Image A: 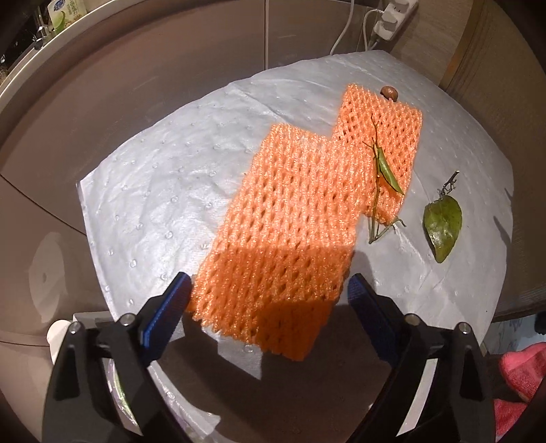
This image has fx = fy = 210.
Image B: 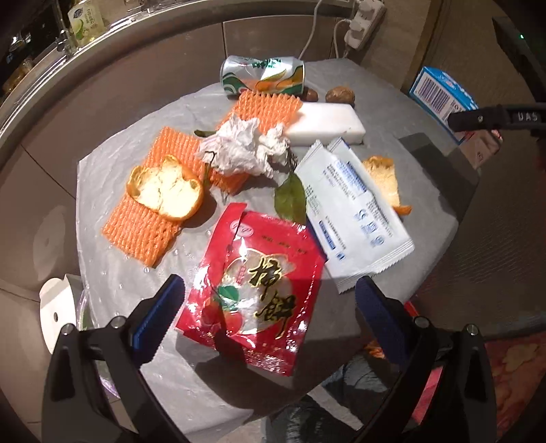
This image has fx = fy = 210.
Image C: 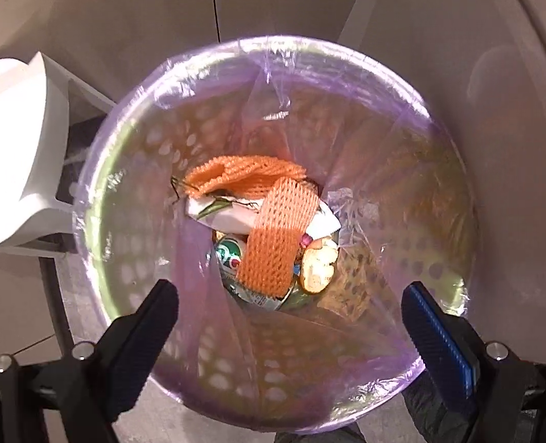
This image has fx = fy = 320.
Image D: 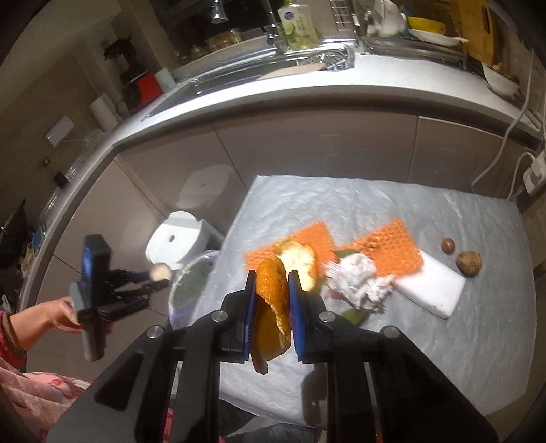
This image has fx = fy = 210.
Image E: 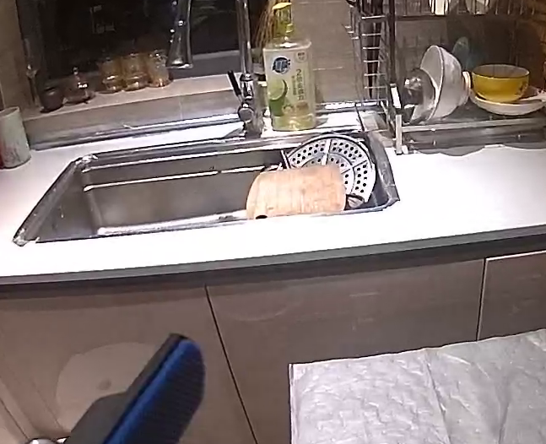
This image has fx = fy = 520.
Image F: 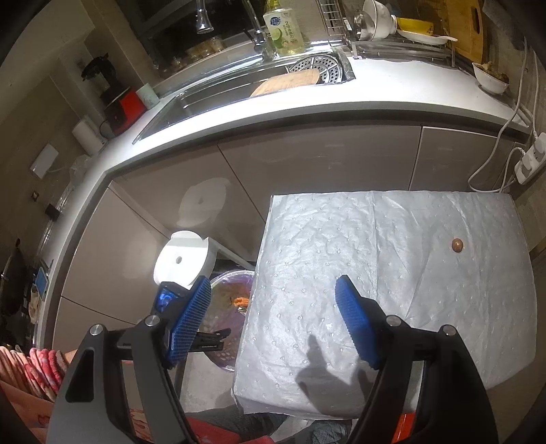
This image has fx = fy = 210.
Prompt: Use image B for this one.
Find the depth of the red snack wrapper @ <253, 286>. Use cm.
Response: 15.2 cm

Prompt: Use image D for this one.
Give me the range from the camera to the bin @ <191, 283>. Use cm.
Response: 55.7 cm

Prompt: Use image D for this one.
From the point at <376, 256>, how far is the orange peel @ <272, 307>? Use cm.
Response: 20.3 cm

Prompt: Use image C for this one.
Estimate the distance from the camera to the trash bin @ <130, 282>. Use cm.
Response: 19.9 cm

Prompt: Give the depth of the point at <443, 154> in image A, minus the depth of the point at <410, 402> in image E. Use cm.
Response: -50.3 cm

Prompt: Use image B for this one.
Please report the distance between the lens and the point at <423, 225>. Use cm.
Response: 18.0 cm

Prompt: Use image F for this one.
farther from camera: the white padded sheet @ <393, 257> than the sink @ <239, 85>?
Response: no

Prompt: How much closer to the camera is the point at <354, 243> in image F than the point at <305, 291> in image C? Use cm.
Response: 7.7 cm

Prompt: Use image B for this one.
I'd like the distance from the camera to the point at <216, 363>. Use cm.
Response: 13.1 cm

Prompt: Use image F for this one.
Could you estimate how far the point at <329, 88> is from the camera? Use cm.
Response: 34.6 cm

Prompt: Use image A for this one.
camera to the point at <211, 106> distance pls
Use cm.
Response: 18.4 cm

